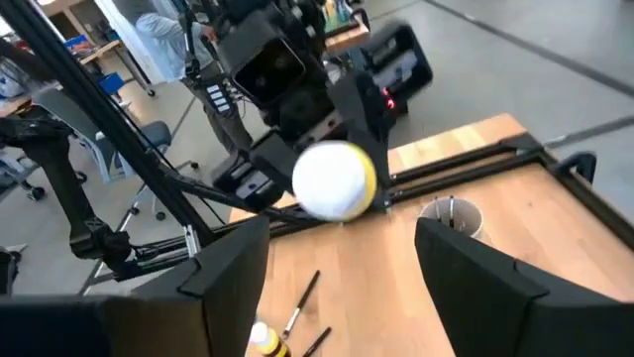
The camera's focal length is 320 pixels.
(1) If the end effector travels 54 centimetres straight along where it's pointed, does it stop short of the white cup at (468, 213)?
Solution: no
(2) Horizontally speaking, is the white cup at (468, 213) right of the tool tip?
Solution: yes
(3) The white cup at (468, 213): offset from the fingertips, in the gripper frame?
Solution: 21.4 centimetres to the right; 16.3 centimetres down; 32.9 centimetres forward
